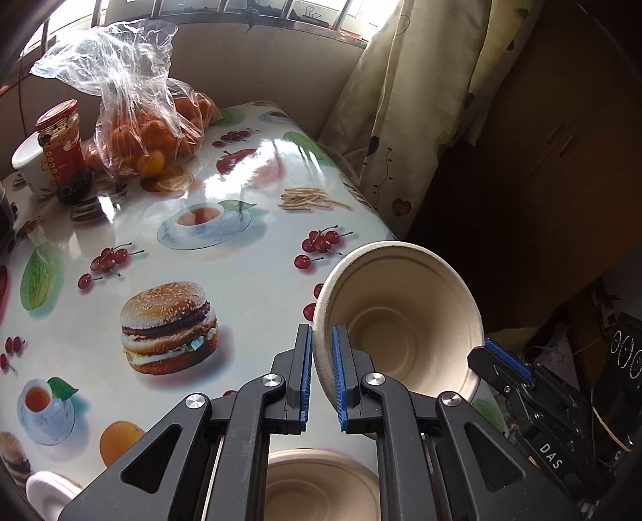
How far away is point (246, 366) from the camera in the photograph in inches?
7.56

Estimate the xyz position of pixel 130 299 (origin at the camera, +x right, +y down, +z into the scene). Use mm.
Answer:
(-178, 28, 181)

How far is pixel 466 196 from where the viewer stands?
0.74 meters

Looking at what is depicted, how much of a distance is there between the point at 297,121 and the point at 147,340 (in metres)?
0.62

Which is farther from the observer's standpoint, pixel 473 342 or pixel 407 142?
pixel 407 142

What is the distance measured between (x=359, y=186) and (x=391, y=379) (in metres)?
0.46

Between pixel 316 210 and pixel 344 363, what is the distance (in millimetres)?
246

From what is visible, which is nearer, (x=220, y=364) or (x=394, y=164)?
(x=220, y=364)

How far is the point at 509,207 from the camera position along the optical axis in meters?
0.63

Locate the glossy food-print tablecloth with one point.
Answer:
(241, 289)

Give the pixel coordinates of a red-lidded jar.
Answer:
(60, 148)

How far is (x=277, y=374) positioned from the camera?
0.270 ft

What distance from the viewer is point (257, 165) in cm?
32.9

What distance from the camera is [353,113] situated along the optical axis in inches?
21.03

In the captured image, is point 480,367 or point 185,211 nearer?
point 480,367

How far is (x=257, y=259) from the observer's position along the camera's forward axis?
25.1 cm

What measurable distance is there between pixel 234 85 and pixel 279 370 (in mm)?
575

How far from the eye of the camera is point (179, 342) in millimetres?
182

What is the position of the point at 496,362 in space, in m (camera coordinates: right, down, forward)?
(0.117, 0.061, 0.124)
